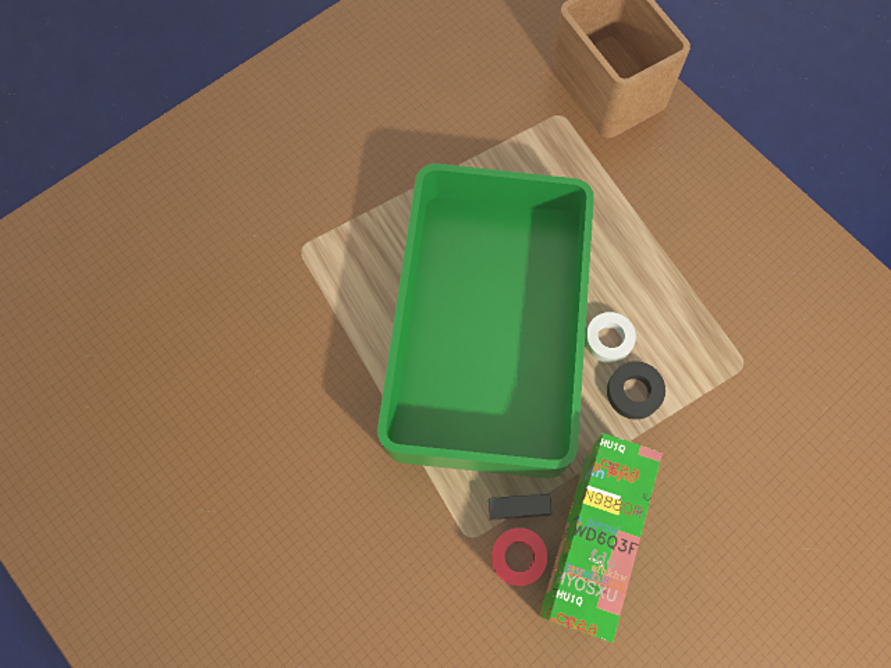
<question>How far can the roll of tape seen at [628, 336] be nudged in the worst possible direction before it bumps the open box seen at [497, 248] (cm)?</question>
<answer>about 1 cm</answer>
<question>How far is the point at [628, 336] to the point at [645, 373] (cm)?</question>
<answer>about 5 cm</answer>
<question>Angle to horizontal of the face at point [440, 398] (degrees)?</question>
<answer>about 0°</answer>
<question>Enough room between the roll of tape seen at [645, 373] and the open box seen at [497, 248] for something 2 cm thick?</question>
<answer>yes</answer>
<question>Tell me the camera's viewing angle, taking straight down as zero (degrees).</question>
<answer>about 19°</answer>
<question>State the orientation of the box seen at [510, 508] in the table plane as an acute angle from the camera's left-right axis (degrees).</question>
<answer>about 3°</answer>
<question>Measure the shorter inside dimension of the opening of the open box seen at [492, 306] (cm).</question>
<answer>about 19 cm</answer>
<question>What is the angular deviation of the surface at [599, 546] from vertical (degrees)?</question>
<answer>about 90°</answer>
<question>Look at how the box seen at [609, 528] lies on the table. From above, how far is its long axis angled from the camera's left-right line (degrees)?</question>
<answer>about 70°</answer>
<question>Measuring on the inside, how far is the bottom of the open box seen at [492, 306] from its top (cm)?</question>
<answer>about 7 cm</answer>
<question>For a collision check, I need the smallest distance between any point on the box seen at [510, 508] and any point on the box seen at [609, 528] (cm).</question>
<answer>about 2 cm</answer>
